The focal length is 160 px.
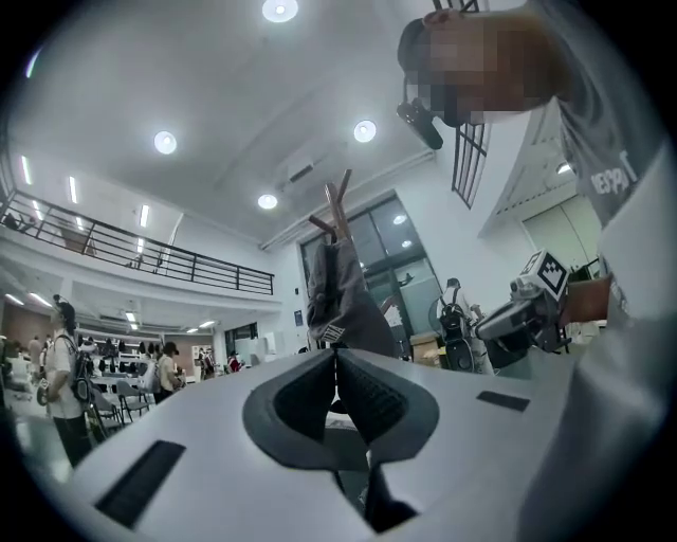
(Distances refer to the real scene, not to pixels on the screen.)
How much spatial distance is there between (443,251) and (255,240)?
233.49 inches

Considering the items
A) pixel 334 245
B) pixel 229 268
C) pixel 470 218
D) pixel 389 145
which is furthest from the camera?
pixel 229 268

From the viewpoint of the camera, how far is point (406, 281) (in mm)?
3766

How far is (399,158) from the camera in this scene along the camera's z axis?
12.522 feet

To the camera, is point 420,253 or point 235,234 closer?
point 420,253

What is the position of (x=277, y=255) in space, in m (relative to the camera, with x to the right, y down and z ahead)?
(-2.134, -0.606, 5.854)

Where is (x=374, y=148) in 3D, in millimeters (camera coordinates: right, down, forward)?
(1098, -3285, 3572)

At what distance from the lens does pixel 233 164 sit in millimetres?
3616

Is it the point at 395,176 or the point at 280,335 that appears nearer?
the point at 395,176

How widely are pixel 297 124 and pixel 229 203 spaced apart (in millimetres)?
3409

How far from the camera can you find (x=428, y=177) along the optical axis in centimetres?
360.7

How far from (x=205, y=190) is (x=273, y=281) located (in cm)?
388.0

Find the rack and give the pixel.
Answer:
(341, 216)

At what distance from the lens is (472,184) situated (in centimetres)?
238.4

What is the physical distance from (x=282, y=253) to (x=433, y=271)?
4864 mm

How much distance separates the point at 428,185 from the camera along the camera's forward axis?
3585 millimetres

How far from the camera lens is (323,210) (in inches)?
182.95

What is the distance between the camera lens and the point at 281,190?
4.48 meters
